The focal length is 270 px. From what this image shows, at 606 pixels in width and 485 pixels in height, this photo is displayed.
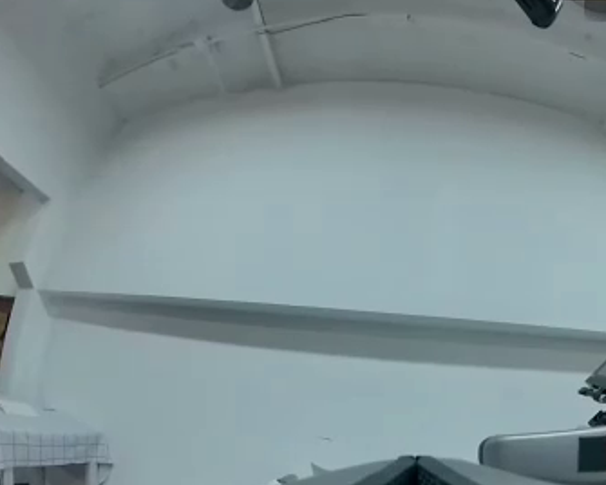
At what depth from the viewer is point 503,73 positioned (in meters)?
1.465

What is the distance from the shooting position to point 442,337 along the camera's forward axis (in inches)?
38.56

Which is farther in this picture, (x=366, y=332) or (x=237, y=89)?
(x=237, y=89)

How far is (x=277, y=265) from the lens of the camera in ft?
4.253

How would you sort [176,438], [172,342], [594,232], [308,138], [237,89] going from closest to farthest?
[594,232] → [176,438] → [172,342] → [308,138] → [237,89]

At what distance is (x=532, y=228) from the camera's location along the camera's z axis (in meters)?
0.966

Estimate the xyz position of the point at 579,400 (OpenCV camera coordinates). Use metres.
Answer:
(1.120, 0.620, 0.602)

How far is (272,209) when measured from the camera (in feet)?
4.949

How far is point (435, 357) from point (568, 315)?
1.983 ft

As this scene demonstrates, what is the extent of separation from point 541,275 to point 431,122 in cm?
114.0

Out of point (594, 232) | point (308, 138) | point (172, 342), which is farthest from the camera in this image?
point (308, 138)

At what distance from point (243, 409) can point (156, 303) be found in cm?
80.3

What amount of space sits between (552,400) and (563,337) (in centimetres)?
29.5

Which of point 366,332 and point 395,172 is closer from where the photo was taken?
point 366,332

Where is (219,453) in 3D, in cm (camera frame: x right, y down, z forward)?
(-44.9, 88.7, 104.7)

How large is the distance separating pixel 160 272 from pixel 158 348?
0.406 meters

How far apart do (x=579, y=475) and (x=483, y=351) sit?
1.082 m

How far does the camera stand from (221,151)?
6.575 ft

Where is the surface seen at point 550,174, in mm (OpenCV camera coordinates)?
(1262, -470, 1104)

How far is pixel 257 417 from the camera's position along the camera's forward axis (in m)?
1.071

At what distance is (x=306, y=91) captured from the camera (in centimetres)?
212.7

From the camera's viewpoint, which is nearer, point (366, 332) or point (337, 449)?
point (337, 449)

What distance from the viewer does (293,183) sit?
5.129 feet
